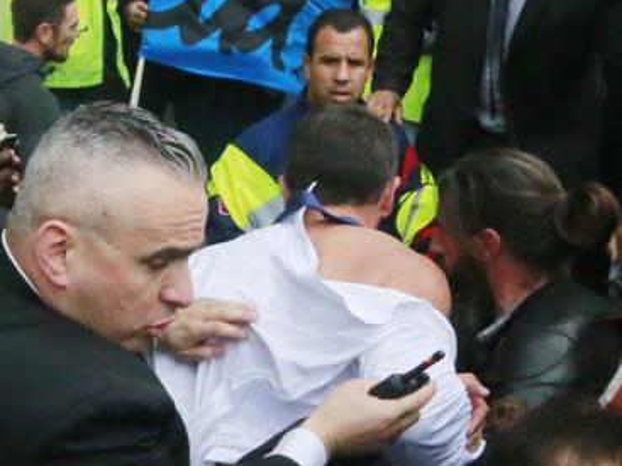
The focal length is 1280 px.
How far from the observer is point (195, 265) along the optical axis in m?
2.50

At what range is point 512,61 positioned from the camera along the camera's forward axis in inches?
154

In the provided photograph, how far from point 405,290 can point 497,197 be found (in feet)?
1.64

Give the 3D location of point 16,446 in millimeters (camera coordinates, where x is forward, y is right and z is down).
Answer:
(1724, -400, 290)

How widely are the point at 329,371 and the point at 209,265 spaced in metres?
0.36

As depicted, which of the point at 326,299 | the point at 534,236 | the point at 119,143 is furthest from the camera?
the point at 534,236

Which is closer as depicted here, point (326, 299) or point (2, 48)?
point (326, 299)

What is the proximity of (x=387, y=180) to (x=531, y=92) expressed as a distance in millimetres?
1221

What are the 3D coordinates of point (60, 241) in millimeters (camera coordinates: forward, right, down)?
(1828, -361, 12)

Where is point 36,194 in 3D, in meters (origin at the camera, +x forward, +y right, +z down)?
(1.87, -0.40, -0.06)

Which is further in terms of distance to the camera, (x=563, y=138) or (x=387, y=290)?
(x=563, y=138)

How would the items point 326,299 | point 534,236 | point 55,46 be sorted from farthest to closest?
1. point 55,46
2. point 534,236
3. point 326,299

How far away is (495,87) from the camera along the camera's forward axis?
157 inches

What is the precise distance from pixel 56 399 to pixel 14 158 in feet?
3.14

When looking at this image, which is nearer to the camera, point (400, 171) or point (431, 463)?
point (431, 463)

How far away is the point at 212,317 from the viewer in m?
2.25

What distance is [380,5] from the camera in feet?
15.6

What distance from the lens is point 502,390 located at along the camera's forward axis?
2.54 metres

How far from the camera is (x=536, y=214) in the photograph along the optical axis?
9.24 ft

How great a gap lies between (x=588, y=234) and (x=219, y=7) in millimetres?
2482

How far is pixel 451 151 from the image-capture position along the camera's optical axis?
407 cm

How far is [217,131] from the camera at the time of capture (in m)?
4.98

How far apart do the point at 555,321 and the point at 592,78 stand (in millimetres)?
1568
